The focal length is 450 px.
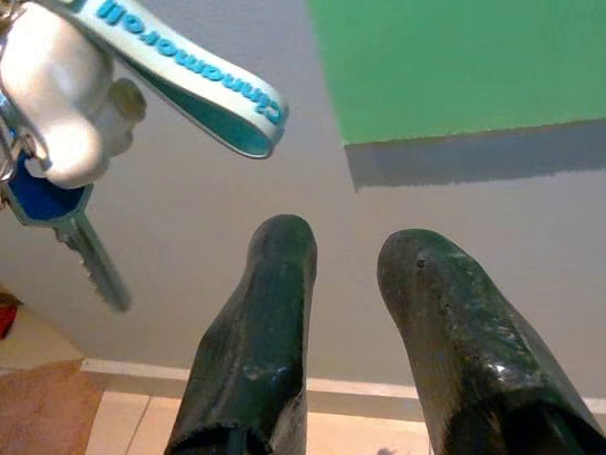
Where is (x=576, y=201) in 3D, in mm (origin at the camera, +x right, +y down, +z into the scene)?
(205, -20, 329)

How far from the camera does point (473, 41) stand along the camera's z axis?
0.858 ft

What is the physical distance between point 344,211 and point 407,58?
0.152 m

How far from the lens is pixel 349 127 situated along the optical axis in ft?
1.071

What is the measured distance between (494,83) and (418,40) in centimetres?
5.4

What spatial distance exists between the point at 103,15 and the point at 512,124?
10.05 inches

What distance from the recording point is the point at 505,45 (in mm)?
258

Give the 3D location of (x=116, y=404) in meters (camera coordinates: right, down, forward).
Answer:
(-0.378, 0.358, 0.928)

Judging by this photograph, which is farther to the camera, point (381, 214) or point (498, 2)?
point (381, 214)

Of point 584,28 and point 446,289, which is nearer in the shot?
point 446,289

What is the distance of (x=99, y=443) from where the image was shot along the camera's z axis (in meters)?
0.887

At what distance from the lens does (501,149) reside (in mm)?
315

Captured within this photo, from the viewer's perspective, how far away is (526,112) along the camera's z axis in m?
0.281

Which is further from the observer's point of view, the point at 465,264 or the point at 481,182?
the point at 481,182

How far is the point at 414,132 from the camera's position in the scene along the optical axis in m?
0.313

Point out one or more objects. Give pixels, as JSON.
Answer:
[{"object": "keys", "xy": [46, 153]}]

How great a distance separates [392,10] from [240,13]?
10.4 centimetres

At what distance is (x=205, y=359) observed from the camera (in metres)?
0.066
